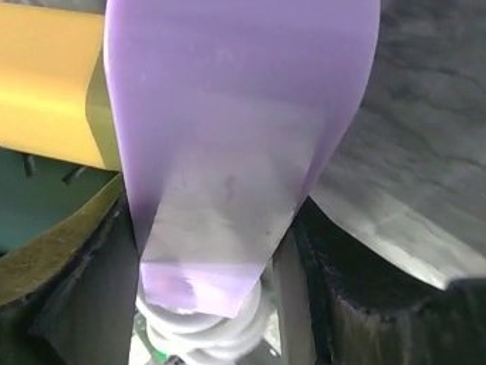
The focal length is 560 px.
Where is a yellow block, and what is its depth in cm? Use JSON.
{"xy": [29, 70], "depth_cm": 13.3}
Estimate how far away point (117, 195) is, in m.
0.12
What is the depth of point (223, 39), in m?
0.07
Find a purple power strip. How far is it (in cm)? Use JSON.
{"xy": [243, 3], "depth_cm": 6.6}
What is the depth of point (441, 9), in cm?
9.7
